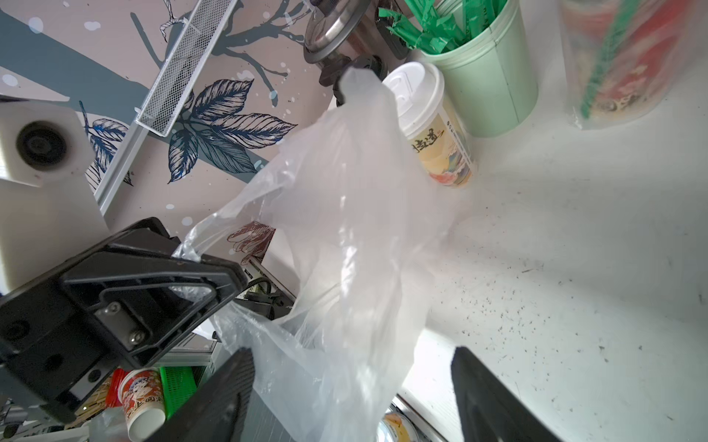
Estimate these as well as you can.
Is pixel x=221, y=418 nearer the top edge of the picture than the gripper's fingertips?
no
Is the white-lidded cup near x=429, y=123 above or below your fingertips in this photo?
above
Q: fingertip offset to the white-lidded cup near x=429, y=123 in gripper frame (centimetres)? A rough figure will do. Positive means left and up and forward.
[-8, 5, 22]
